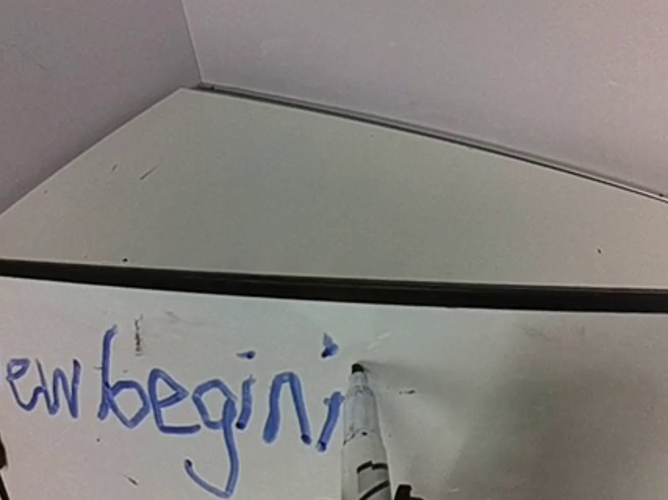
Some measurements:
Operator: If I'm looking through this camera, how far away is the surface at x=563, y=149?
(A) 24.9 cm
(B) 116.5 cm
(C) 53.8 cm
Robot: C
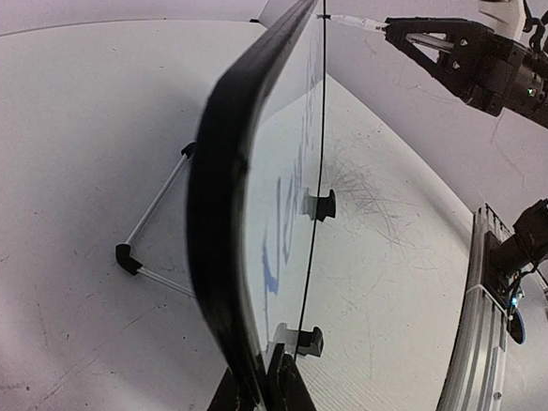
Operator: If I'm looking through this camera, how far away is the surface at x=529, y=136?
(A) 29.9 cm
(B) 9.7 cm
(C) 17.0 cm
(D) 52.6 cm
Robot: D
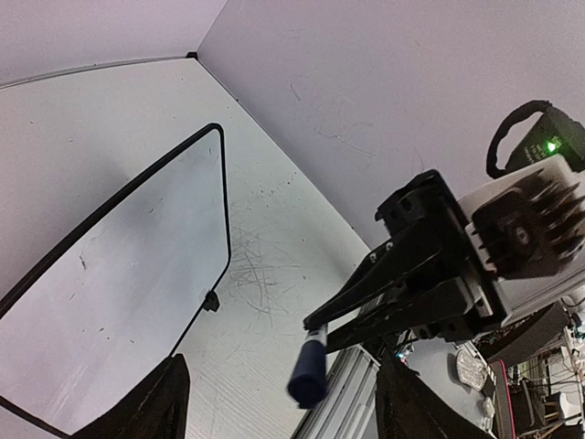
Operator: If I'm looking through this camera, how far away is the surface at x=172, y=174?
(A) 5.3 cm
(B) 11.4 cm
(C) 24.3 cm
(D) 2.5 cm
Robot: C
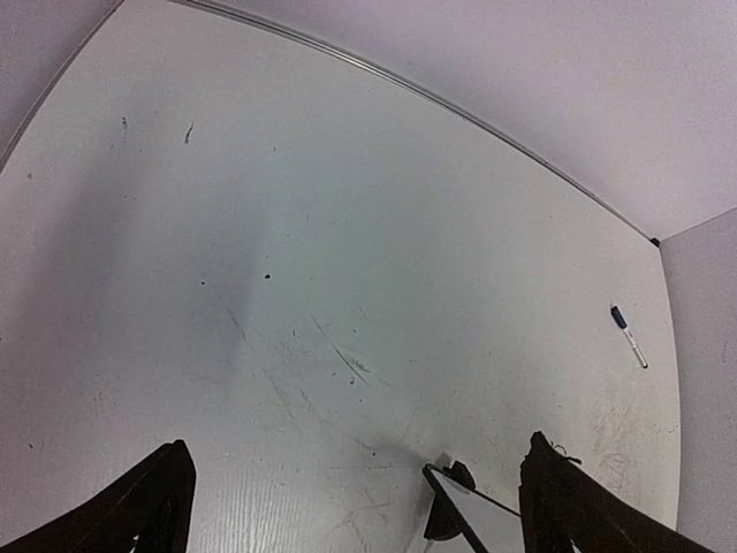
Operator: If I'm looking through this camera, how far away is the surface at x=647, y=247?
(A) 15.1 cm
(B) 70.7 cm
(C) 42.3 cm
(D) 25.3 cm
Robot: B
